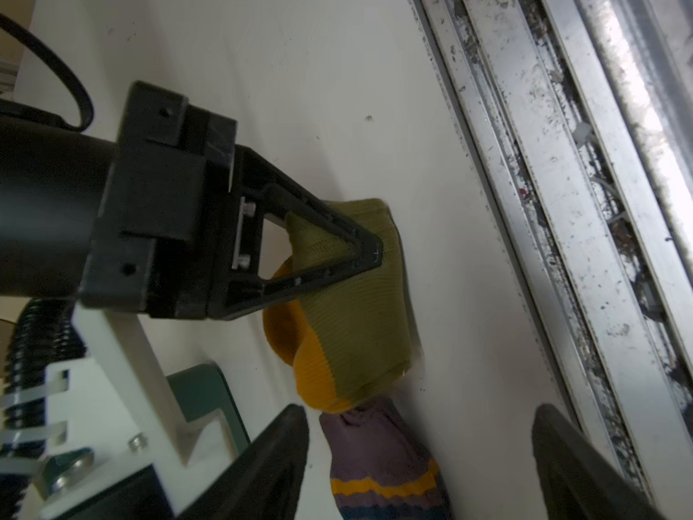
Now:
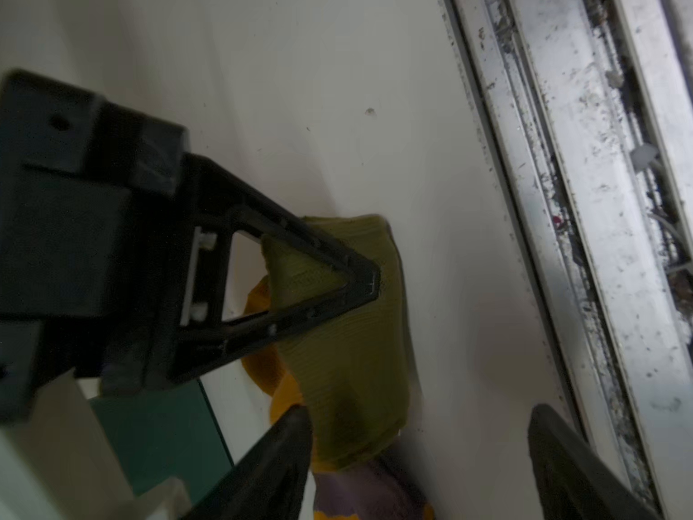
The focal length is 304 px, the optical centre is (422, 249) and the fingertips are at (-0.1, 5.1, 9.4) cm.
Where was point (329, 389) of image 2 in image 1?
[343, 335]
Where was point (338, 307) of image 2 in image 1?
[349, 270]
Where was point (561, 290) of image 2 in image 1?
[529, 247]
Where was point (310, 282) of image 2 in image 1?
[326, 249]
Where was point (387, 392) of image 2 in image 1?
[391, 343]
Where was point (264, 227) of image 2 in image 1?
[289, 203]
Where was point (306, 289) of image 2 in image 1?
[323, 254]
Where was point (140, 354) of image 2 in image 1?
[205, 287]
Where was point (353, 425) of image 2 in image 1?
[363, 365]
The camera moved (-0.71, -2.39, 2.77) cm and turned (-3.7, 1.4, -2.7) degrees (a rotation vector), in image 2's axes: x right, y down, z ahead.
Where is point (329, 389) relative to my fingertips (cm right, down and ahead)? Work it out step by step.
Same point in image 1: (343, 335)
Lens distortion: small
Without the rotation = (343, 335) rotated by (3.7, -1.4, 2.7) degrees = (333, 311)
Disparity in y = 311 - 389 = -78 px
Pixels from centre = 311 - 249 = 62 px
Depth = (focal length * move down - pixels from centre * move ahead) / disparity = (304 * (-2.39) - 62 * 2.77) / (-78) = (-726.56 - 171.74) / (-78) = -898.3 / (-78) = 11.5 cm
Right of the camera ≈ -3.6 cm
Down from the camera ≈ 5.0 cm
Offset = (right, down, depth) - fingertips = (-3.6, 5.0, 11.5) - (-0.1, 5.1, 9.4) = (-3.5, -0.1, 2.1) cm
Would the fingertips close on that exact spot? no
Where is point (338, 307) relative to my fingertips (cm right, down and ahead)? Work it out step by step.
Same point in image 1: (349, 270)
Lens distortion: small
Without the rotation = (349, 270) rotated by (3.7, -1.4, 2.7) degrees = (341, 247)
Disparity in y = 247 - 307 = -60 px
Pixels from centre = 247 - 249 = -2 px
Depth = (focal length * move down - pixels from centre * move ahead) / disparity = (304 * (-2.39) - (-2) * 2.77) / (-60) = (-726.56 - (-5.54)) / (-60) = -721.02 / (-60) = 12.0 cm
Right of the camera ≈ -3.3 cm
Down from the camera ≈ 2.1 cm
Offset = (right, down, depth) - fingertips = (-3.3, 2.1, 12.0) - (-0.1, 5.1, 9.4) = (-3.2, -3.0, 2.6) cm
Would the fingertips close on that exact spot? no
